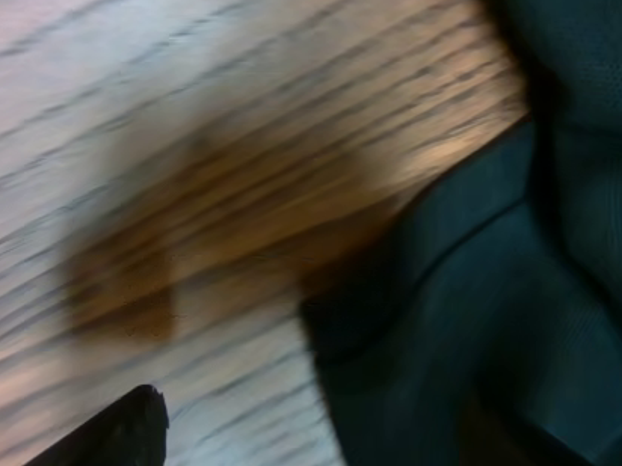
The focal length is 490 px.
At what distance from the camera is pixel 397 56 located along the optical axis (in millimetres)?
107

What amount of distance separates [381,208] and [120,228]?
58 mm

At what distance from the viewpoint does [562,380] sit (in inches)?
4.29

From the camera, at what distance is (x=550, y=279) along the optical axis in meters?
0.112

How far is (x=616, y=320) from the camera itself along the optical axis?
107 mm

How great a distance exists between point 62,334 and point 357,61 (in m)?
0.087

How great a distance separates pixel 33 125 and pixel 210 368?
6.4 cm

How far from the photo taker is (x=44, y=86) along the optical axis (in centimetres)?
9.5

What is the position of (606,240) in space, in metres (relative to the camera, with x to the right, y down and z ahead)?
(0.058, 0.002, 0.096)

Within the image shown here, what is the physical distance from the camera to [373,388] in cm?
11.8

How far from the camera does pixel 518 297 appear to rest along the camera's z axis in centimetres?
11.3

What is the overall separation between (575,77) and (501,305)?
52 mm

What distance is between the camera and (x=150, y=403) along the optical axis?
88 millimetres

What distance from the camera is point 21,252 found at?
3.98 inches

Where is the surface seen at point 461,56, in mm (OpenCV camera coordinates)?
(34, -40, 110)

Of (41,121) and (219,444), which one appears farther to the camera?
(219,444)

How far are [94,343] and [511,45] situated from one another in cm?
11.5

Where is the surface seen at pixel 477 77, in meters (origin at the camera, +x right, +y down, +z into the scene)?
(0.038, -0.035, 0.111)

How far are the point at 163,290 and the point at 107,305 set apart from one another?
0.041ft
